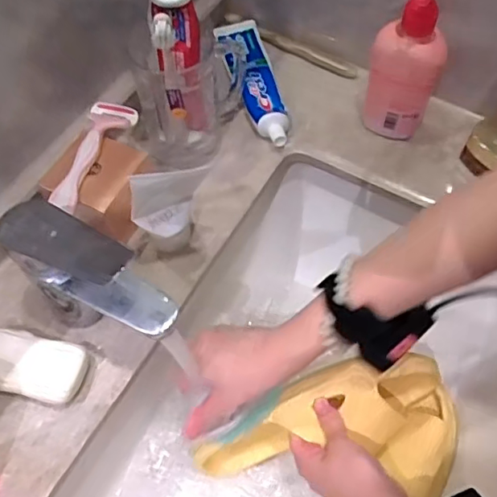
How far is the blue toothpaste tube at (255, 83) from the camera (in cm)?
62.0
